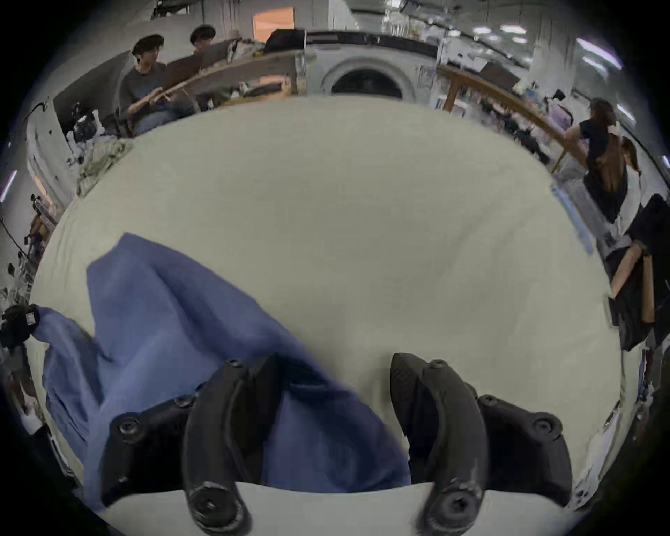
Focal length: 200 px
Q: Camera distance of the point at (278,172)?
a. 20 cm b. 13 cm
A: a
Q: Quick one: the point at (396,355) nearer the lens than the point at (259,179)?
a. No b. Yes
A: b
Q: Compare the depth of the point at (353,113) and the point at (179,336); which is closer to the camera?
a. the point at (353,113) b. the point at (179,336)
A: b
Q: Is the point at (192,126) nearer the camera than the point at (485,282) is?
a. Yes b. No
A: b
